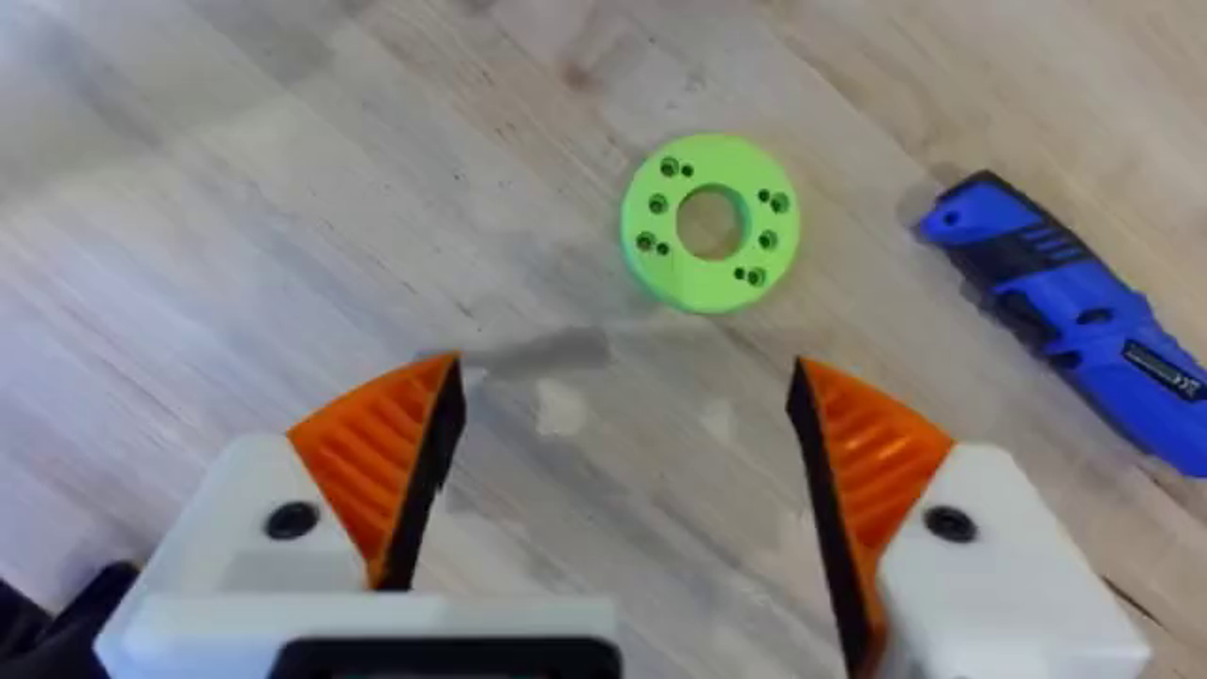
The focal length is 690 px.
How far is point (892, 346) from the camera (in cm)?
36.4
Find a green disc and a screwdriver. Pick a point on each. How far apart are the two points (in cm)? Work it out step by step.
Green disc: pixel (711, 223), depth ≈ 35.2 cm
Screwdriver: pixel (1066, 310), depth ≈ 33.2 cm
Offset in the image plane ≈ 17.4 cm
Depth offset = 35.2 − 33.2 = 2.0 cm
Distance = √(offset in the image plane² + depth offset²) = √(17.4² + 2.0²) = 17.5 cm
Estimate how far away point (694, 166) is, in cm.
33.5
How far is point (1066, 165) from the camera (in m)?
0.370
